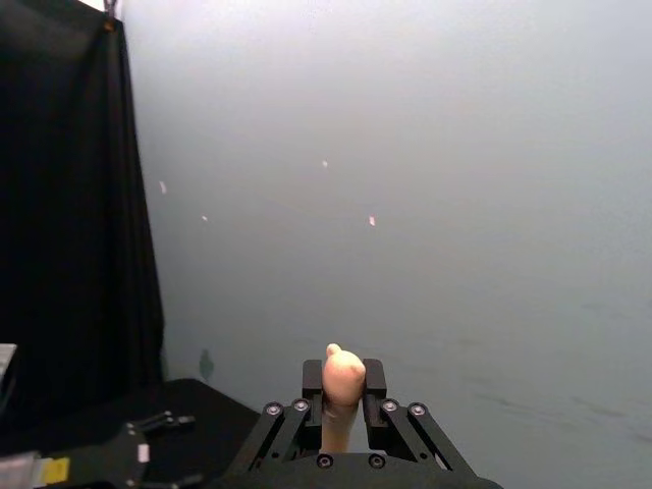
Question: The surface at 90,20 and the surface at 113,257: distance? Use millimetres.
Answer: 565 millimetres.

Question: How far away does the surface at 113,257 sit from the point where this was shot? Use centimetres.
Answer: 98.3 centimetres.

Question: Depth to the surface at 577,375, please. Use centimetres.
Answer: 37.5 centimetres.

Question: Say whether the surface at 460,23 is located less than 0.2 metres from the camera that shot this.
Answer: No.

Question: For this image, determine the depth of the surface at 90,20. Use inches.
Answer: 37.1 inches.

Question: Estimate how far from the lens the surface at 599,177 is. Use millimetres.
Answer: 346 millimetres.

